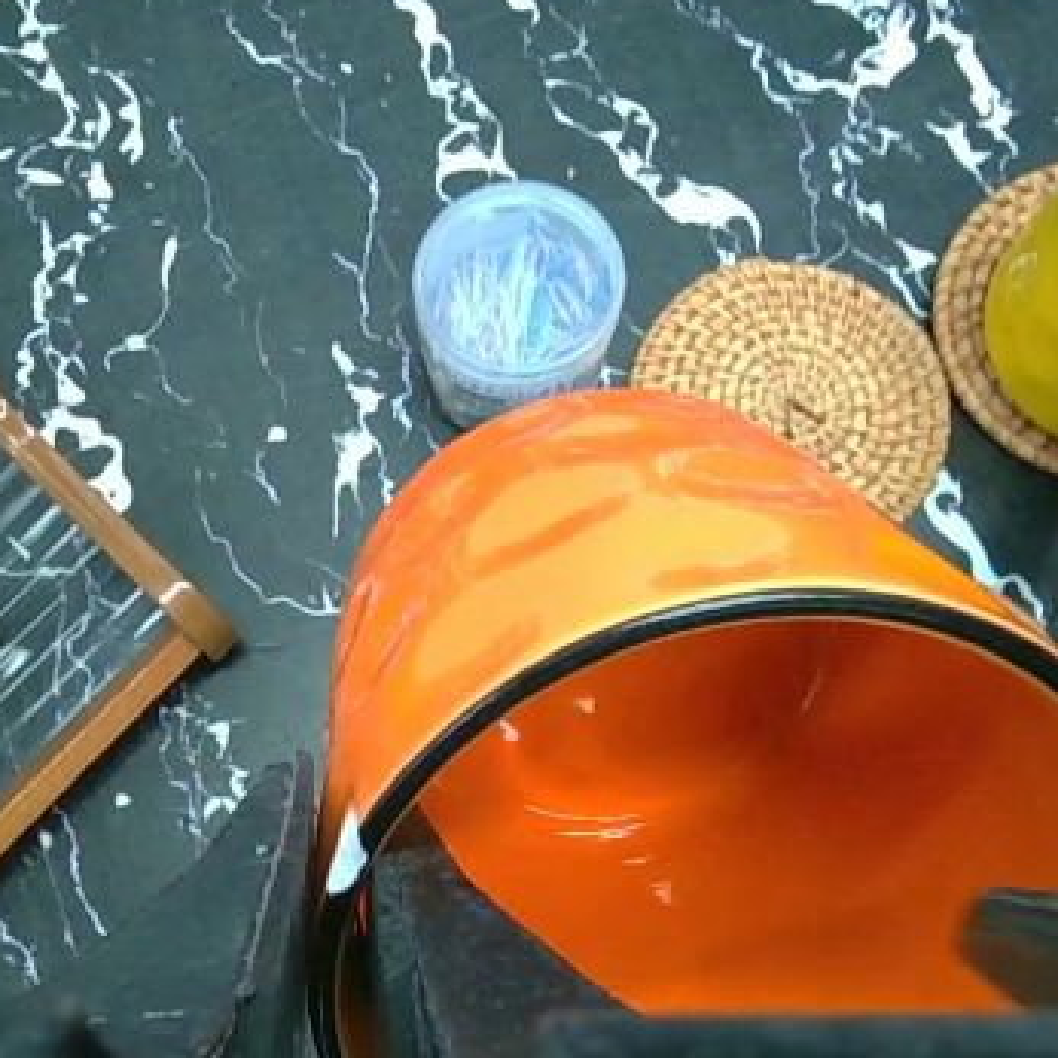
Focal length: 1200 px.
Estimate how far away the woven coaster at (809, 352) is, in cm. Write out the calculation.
Physical size ~ 9.3 cm
Edge pixels: (676, 297), (945, 434)
Size in pixels = sqrt((945 - 676)**2 + (434 - 297)**2) = 302 px
Depth = focal length * physical size / size in pixels = 1200 * 9.3 / 302 = 37.0 cm
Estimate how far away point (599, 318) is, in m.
0.332
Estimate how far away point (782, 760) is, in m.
0.178
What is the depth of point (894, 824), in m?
0.156
